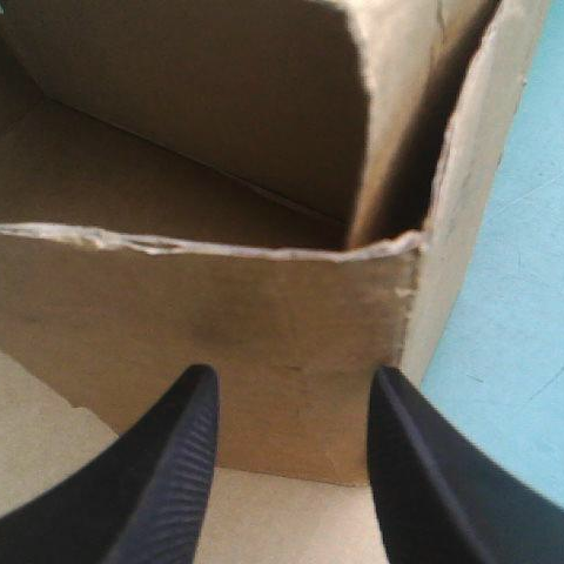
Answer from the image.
How far off is the box at 296,220 from the hand's fingertips?
about 0.177 m
